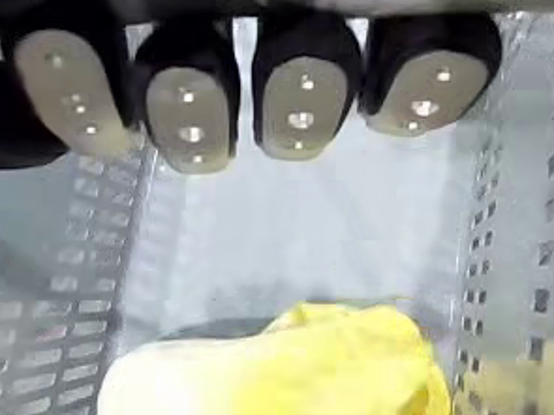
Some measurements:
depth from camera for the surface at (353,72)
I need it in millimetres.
80 mm from the camera.
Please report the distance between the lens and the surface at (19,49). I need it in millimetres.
The surface at (19,49) sits about 70 mm away.
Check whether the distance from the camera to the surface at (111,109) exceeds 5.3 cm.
yes
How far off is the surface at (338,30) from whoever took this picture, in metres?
About 0.076 m from the camera.
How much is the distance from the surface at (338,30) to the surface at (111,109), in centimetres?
They're about 3.5 cm apart.
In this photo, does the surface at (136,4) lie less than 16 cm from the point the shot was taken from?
yes
